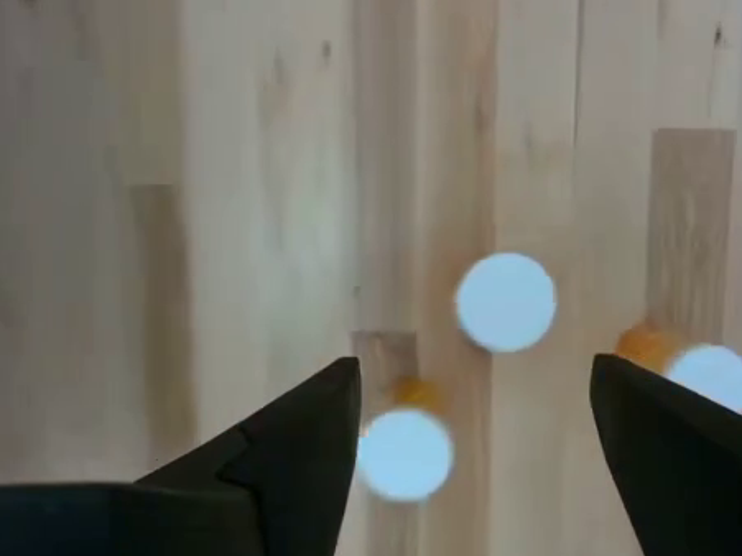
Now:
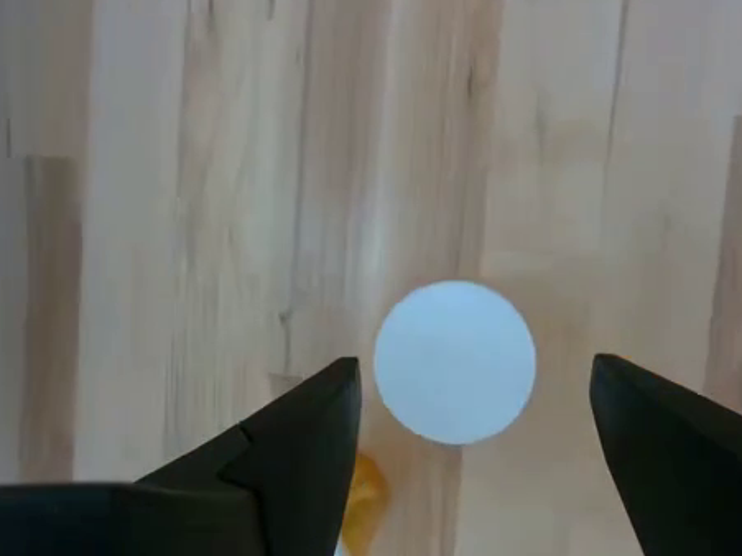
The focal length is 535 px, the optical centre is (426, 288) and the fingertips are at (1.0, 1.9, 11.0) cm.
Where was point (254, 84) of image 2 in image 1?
[318, 121]
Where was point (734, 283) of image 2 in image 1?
[658, 241]
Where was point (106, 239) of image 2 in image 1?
[208, 246]
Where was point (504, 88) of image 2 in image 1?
[502, 118]
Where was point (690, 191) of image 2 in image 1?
[628, 181]
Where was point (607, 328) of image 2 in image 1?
[582, 277]
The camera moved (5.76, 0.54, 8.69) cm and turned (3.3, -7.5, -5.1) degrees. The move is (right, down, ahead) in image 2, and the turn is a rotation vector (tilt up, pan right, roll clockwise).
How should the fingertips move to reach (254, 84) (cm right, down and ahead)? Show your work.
Same point in image 1: (318, 121)
Lens distortion: small
Without the rotation = (318, 121) rotated by (-3.3, 7.5, 5.1) degrees = (404, 151)
Parallax in x = 404 - 254 = 150 px
Pixels from centre = 404 - 426 = -22 px
Depth = (focal length * move right - pixels from centre * move ahead) / parallax = (535 * 5.76 - (-22) * 8.69) / 150 = (3081.6 - (-191.18)) / 150 = 3272.78 / 150 = 21.8 cm
Right of the camera = (x - centre x) * depth / focal length = (254 - 426) * 21.8 / 535 = -7.0 cm
Down from the camera = (y - centre y) * depth / focal length = (84 - 288) * 21.8 / 535 = -8.3 cm
From the fingertips = (right, down, depth) - fingertips = (-7.0, -8.3, 21.8) - (1.0, 1.9, 11.0) = (-8.0, -10.2, 10.8) cm
Between the fingers? no
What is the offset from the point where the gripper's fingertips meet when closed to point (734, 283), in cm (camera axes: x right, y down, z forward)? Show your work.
Same point in image 1: (658, 241)
Lens distortion: small
Without the rotation = (658, 241) rotated by (-3.3, 7.5, 5.1) degrees = (748, 295)
Parallax in x = 748 - 734 = 14 px
Pixels from centre = 748 - 426 = 322 px
Depth = (focal length * move right - pixels from centre * move ahead) / parallax = (535 * 5.76 - 322 * 8.69) / 14 = (3081.6 - 2798.18) / 14 = 283.42 / 14 = 20.2 cm
Right of the camera = (x - centre x) * depth / focal length = (734 - 426) * 20.2 / 535 = 11.6 cm
Down from the camera = (y - centre y) * depth / focal length = (283 - 288) * 20.2 / 535 = -0.2 cm
From the fingertips = (right, down, depth) - fingertips = (11.6, -0.2, 20.2) - (1.0, 1.9, 11.0) = (10.6, -2.1, 9.2) cm
Between the fingers? no
